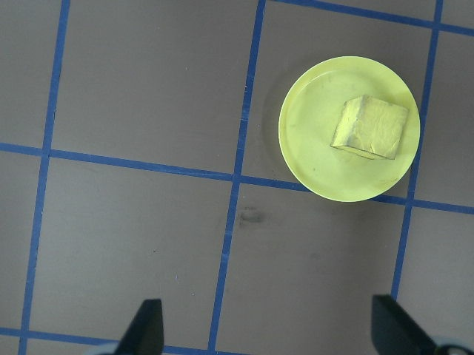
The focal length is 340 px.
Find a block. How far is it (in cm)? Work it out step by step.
Position in the image: (369, 129)
Opposite edges: (341, 118), (400, 137)
Span in the image = √((400 - 341)² + (137 - 118)²) = 62 px
Physical span ≈ 7.5 cm
Depth = focal length · physical span / span in the image = 340 · 7.5 / 62 = 41.1 cm
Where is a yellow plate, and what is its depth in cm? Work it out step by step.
Position in the image: (339, 175)
Opposite edges: (349, 56), (349, 201)
Span in the image = 201 - 56 = 145 px
Physical span ≈ 18.6 cm
Depth = focal length · physical span / span in the image = 340 · 18.6 / 145 = 43.6 cm
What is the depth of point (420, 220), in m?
0.470
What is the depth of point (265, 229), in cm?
45.7
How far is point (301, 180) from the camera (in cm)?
43.6
